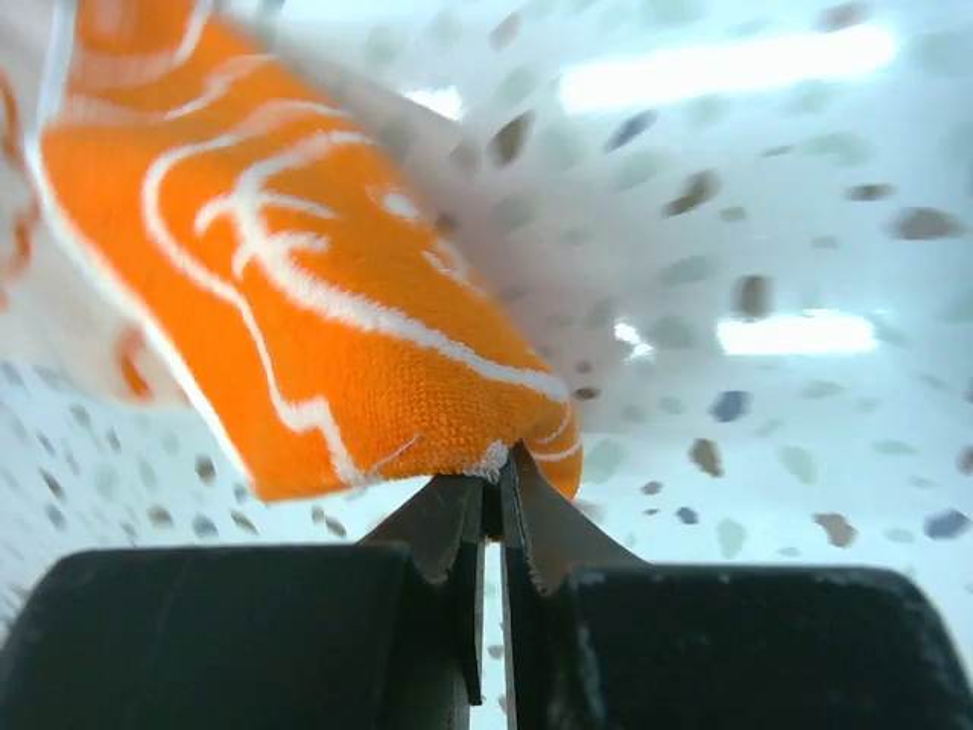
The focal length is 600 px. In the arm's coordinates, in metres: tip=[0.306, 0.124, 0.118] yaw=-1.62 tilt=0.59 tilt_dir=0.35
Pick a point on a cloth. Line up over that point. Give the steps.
Cloth: at (345, 356)
Where the gripper would land: (565, 328)
Offset right in the picture ≈ -0.031 m
Offset up in the picture ≈ 0.024 m (as if seen from straight overhead; perspective puts the point's pixel below the landing spot)
Picture right, in the arm's axes = (cos(yaw), sin(yaw)) = (cos(-1.62), sin(-1.62)) = (-0.049, -0.999)
Picture up, in the arm's axes = (-sin(yaw), cos(yaw)) = (0.999, -0.049)
Move = offset right × picture right + offset up × picture up = -0.031 × (-0.049, -0.999) + 0.024 × (0.999, -0.049) = (0.025, 0.030) m
New position = tip + move = (0.306, 0.124) + (0.025, 0.030) = (0.331, 0.154) m
Distance to move = √(0.025² + 0.030²) = 0.039 m
Lined up to begin with (within 0.02 m)? 0.039 ≥ 0.02, so no
